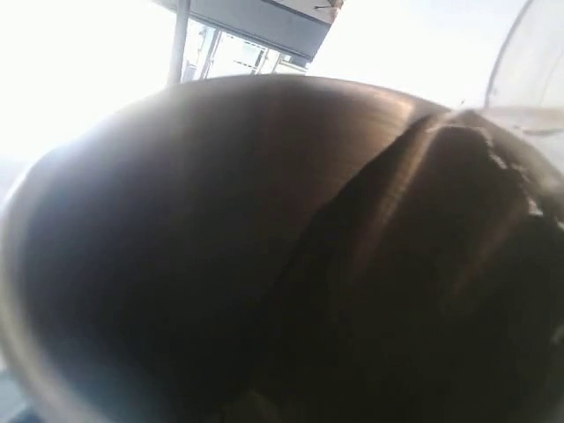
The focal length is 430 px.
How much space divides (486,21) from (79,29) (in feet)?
6.987

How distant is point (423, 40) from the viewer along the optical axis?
1.466 feet

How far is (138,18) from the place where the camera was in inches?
83.73

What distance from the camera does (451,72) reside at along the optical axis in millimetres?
391

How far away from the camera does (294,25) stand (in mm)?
2055

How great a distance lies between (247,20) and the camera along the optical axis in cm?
202.6

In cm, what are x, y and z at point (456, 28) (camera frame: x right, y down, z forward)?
(16.0, -15.0, 40.1)

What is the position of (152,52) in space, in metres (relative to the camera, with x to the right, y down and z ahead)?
(-0.634, -0.689, 2.153)

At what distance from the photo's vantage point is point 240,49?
2.740 meters

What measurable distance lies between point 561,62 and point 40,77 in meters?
2.165

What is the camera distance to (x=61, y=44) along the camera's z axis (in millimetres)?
2029

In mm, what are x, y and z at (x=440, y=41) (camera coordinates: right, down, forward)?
(152, -144, 418)

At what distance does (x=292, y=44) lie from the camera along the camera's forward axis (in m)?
2.098

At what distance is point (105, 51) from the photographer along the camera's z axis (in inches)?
82.79
